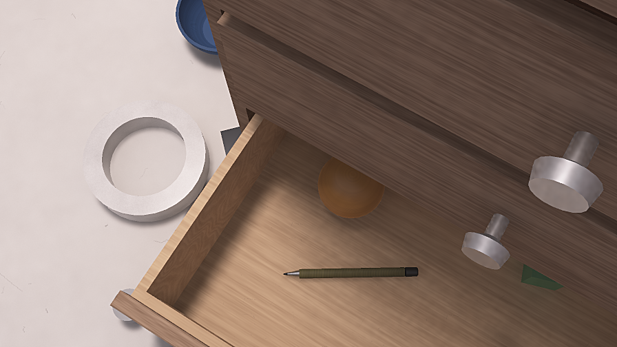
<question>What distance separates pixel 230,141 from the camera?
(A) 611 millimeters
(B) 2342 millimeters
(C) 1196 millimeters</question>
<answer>A</answer>
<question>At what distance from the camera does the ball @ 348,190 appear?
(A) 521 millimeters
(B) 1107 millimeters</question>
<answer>A</answer>
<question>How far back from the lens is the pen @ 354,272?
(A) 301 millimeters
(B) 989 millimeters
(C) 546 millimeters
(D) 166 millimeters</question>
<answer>C</answer>
